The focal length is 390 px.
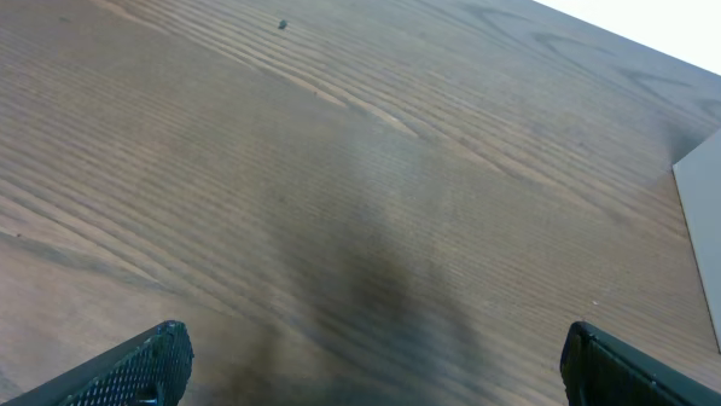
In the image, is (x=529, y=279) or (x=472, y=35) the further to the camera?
(x=472, y=35)

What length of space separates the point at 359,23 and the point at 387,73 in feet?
0.253

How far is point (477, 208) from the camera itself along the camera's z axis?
0.916 feet

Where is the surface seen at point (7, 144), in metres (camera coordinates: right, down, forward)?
(-0.206, -0.034, 0.231)

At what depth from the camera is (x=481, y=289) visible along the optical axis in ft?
0.788

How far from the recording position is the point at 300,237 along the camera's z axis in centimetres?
23.5

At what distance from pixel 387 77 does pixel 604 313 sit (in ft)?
0.810

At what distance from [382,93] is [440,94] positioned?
5.5cm

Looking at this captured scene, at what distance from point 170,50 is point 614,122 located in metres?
0.411

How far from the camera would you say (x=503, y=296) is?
24.1 cm

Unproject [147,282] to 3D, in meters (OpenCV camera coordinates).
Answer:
(-0.109, 0.041, 0.202)

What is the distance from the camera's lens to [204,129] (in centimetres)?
26.8

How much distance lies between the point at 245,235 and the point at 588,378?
0.189m

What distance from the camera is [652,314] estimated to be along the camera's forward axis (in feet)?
0.841

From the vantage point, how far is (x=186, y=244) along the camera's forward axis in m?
0.218

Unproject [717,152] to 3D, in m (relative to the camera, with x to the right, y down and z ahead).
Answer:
(0.294, -0.041, 0.312)

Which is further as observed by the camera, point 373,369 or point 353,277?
point 353,277

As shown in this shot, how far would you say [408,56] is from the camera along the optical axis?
0.375 metres

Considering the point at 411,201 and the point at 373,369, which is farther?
the point at 411,201

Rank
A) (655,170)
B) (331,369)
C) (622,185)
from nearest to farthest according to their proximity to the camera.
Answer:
(331,369)
(622,185)
(655,170)

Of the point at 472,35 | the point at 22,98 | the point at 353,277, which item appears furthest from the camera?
the point at 472,35

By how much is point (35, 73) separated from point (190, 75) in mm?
96

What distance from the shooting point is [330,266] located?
0.750ft
